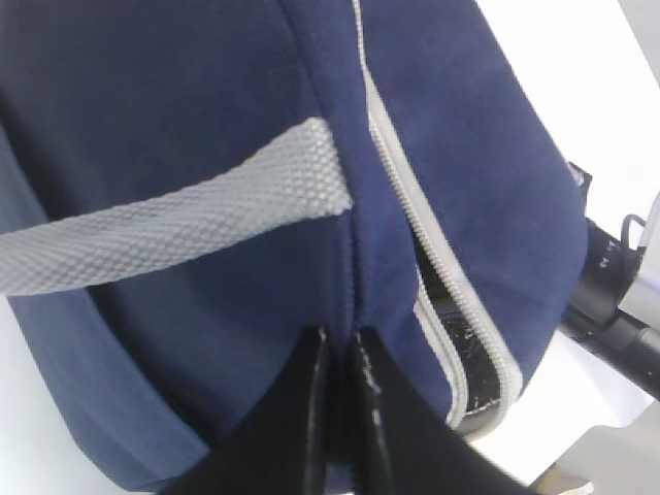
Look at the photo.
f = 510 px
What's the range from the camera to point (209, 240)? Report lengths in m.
0.099 m
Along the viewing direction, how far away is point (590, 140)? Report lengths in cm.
49.3 cm
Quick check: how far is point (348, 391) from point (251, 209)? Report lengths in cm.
4.2 cm
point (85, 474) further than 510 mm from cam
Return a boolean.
False
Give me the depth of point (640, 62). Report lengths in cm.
60.6 cm
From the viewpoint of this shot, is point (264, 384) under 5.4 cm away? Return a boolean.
False
